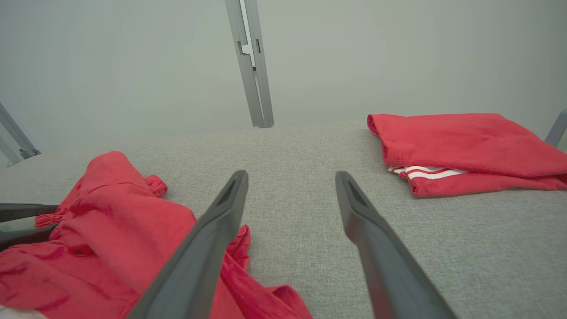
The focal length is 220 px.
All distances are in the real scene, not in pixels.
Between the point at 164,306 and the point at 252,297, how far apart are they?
105 millimetres

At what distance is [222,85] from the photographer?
686 mm

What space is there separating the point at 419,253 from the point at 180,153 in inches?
14.08

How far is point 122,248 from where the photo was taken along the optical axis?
17.1cm

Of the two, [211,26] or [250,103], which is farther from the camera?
[250,103]

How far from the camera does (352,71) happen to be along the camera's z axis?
25.25 inches

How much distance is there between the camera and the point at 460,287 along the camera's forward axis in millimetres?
156

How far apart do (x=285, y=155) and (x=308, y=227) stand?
13.4 cm

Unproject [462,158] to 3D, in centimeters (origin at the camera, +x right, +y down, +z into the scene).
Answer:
(20.7, -0.1, 24.5)

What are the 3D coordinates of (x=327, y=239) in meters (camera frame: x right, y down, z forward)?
(0.041, 0.073, 0.200)

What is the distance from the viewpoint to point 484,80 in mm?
629

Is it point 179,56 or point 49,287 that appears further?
point 179,56

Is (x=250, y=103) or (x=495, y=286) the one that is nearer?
(x=495, y=286)

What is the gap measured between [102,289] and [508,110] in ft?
3.42

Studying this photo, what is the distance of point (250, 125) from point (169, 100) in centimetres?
28.1

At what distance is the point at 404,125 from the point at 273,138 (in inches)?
8.00

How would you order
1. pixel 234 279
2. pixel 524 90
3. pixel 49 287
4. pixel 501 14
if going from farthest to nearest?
pixel 524 90 > pixel 501 14 > pixel 49 287 > pixel 234 279

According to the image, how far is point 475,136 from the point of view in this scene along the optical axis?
0.28 meters

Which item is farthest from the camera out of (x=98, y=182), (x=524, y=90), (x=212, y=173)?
(x=524, y=90)

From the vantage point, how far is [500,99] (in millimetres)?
654

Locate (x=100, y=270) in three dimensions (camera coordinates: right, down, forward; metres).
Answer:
(-0.156, 0.095, 0.182)

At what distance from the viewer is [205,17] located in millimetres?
583

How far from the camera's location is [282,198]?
9.71 inches
